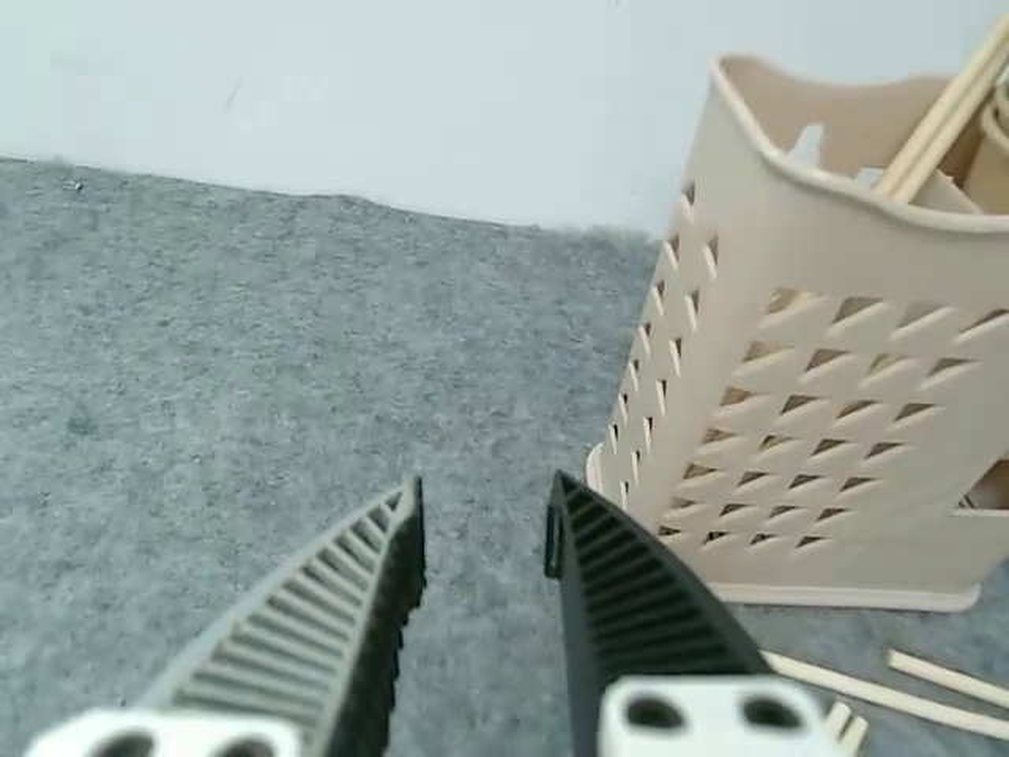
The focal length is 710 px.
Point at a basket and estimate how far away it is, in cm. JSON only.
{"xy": [820, 393], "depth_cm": 19.5}
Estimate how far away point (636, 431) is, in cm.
23.8
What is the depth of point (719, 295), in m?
0.182
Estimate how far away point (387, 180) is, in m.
0.444
